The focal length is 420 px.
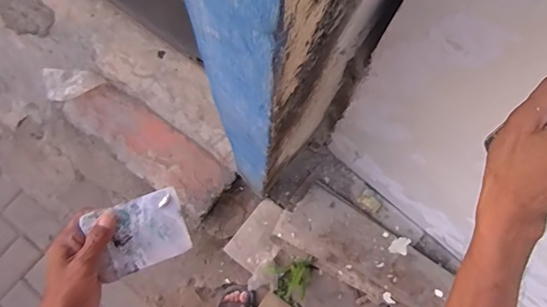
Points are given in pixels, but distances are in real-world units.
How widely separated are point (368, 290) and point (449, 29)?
1.001 m

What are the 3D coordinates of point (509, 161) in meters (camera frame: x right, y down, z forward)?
(0.177, 0.006, 0.313)

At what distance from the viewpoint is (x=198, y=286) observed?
1.407m

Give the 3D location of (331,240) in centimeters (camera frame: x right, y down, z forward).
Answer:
(18.4, 27.3, 131.6)

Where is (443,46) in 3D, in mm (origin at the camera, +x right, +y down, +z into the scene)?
(224, -141, 551)

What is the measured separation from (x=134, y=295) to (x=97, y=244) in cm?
108.5

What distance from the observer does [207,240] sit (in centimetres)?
140.7

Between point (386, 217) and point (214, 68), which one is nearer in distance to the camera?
point (214, 68)

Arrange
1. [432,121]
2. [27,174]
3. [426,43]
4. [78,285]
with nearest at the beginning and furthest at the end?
[78,285] → [426,43] → [432,121] → [27,174]

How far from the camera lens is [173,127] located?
140.0cm

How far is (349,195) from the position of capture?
1368mm

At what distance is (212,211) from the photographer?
1403mm

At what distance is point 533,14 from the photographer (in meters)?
0.415

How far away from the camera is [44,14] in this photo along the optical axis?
4.792ft

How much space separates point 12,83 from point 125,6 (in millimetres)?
533

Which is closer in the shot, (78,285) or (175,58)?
(78,285)

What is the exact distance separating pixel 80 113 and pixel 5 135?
32.7 cm

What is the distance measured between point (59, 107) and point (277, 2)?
4.888ft

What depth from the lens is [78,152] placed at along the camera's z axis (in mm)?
1494

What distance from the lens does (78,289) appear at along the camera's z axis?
420 mm

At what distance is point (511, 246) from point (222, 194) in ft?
3.688

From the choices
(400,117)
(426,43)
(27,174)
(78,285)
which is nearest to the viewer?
(78,285)

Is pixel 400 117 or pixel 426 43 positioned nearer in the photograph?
pixel 426 43
